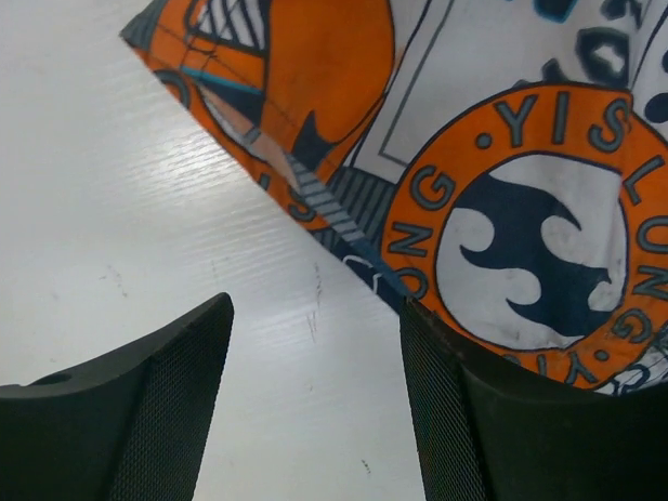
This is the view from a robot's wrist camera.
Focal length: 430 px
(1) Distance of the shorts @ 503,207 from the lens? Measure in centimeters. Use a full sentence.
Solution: The z-distance from the camera to the shorts @ 503,207 is 19.6cm.
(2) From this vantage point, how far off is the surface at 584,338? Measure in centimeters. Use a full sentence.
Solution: Measured from the camera, the surface at 584,338 is 21.0cm away.
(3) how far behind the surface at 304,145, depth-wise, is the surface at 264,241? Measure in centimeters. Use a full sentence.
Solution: Depth-wise, the surface at 264,241 exceeds the surface at 304,145 by 5.1cm.
